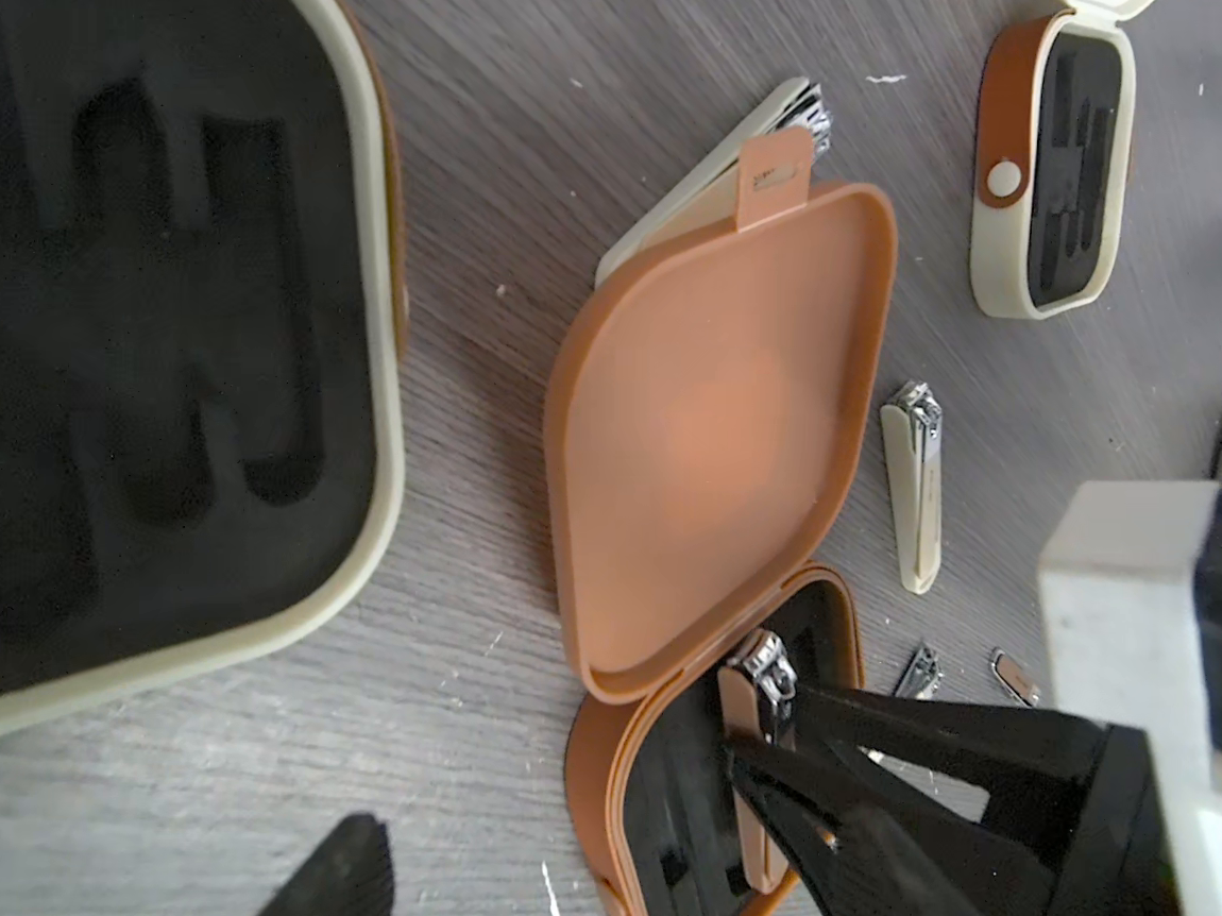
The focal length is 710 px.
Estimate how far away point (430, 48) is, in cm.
13.7
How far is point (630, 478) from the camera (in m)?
0.15
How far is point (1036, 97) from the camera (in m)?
0.26
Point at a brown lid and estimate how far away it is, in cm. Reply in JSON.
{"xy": [719, 354], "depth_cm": 15.5}
